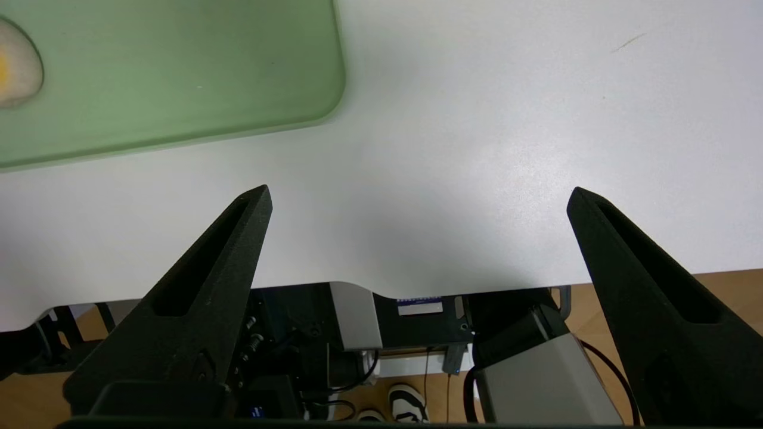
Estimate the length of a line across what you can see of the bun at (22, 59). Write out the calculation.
Physical size ≈ 5.6 cm
Edges: (22, 30), (22, 103)
Apparent size = 103 − 30 = 73 px
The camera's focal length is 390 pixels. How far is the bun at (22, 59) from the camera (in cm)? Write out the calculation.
Distance = focal length × physical size / apparent size = 390 × 5.6 / 73 = 29.9 cm
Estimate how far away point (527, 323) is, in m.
0.329
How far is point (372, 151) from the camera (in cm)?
31.2
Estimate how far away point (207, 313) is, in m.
0.078
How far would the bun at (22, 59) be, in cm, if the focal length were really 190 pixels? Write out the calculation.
Distance = focal length × physical size / apparent size = 190 × 5.6 / 73 = 14.6 cm
